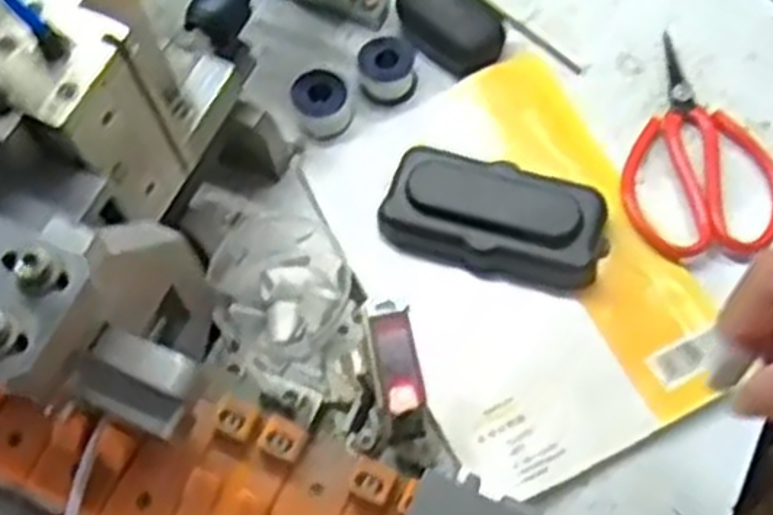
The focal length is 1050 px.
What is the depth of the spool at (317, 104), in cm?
54.4
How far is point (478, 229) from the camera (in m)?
0.492
